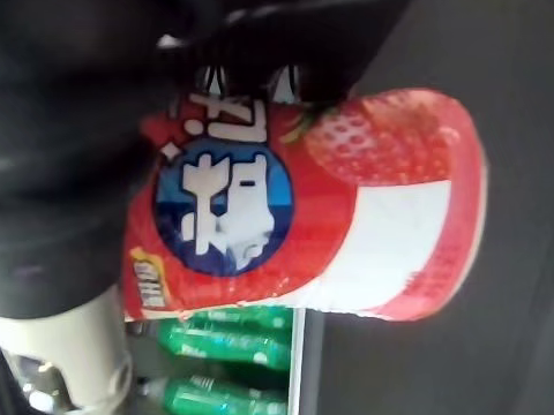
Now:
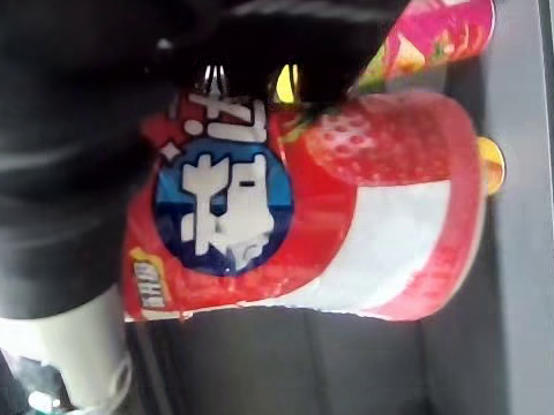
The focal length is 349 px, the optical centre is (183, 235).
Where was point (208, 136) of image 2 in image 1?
moved
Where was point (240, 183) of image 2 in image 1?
moved
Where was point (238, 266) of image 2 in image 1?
moved
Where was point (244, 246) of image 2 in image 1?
moved
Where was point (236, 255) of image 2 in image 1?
moved
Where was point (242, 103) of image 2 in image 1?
on the gripper
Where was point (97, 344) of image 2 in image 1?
on the gripper
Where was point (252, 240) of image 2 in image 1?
moved
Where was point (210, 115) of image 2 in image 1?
moved
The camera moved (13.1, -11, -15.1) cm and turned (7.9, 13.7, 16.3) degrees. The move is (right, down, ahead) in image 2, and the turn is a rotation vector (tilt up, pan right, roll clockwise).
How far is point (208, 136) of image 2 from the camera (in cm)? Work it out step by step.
In image 1: it moved, so can't triangulate
Depth ≈ 8.3 cm
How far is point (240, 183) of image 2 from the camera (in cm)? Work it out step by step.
In image 1: it moved, so can't triangulate
Depth ≈ 8.2 cm
